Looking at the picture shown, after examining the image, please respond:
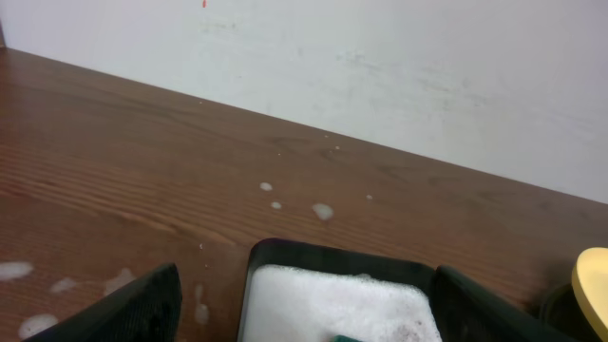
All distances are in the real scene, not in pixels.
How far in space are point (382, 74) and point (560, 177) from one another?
451mm

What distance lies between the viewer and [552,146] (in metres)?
0.603

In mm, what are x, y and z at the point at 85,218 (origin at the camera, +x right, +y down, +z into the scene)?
(-206, 43, 285)

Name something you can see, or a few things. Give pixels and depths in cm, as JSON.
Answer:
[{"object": "small white dark-rimmed tray", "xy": [285, 261], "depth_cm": 28.3}]

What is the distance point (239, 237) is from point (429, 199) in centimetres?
31.3

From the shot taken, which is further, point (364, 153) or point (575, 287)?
point (364, 153)

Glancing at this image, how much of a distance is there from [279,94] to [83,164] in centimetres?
32.5

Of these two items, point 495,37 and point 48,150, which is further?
point 495,37

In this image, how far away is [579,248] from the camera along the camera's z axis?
486 mm

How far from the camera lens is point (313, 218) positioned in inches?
14.65

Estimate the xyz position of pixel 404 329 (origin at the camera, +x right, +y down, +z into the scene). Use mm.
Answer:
(84, 136, 265)

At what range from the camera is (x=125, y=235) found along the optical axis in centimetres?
28.1

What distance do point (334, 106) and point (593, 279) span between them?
431mm

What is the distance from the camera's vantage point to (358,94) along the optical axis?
557 mm

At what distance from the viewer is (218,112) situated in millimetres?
539

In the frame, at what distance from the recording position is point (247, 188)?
0.386m

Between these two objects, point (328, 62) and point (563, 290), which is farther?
point (328, 62)

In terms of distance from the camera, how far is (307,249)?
281 millimetres
